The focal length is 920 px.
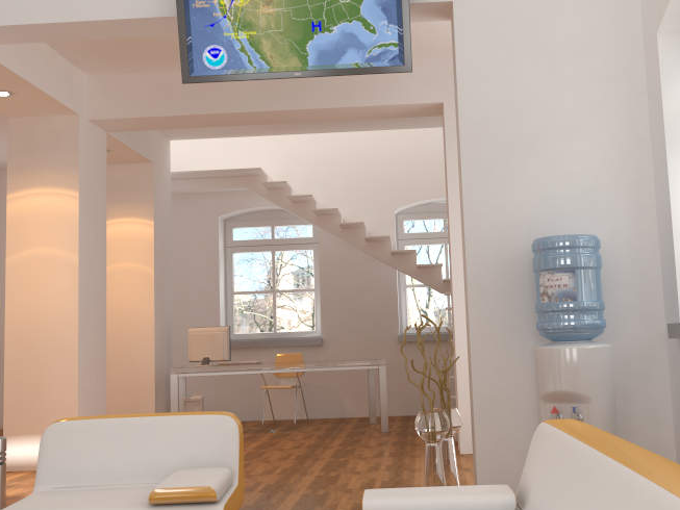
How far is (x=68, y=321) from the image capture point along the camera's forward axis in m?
7.88

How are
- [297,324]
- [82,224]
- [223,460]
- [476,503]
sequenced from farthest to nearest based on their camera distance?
[297,324]
[82,224]
[223,460]
[476,503]

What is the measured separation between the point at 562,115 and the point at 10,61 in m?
3.96

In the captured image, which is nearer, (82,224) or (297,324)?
(82,224)

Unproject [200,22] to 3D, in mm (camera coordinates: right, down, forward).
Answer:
(-833, -1392, 5500)

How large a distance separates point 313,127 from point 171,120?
8.26 ft

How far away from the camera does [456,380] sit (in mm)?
7824

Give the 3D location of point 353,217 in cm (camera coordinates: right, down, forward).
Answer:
(18, -49, 1193)

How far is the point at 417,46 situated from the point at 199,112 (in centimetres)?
201

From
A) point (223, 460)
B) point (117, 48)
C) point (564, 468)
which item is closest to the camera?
point (564, 468)

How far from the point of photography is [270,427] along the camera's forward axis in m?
10.8

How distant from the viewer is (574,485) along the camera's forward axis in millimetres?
2590

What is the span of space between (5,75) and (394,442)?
467 centimetres

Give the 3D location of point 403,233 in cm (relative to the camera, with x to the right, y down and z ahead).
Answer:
(84, -28, 1219)

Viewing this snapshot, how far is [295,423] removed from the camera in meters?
10.9

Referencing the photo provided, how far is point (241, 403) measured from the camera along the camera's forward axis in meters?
11.8

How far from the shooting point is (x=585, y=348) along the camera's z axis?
15.9ft

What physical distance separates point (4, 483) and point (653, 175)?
4.33 meters

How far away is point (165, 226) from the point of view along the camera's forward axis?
10.6 metres

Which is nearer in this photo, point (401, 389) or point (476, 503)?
point (476, 503)

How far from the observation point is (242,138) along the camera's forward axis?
39.9 feet

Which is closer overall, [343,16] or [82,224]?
[343,16]

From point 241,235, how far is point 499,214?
9.13m
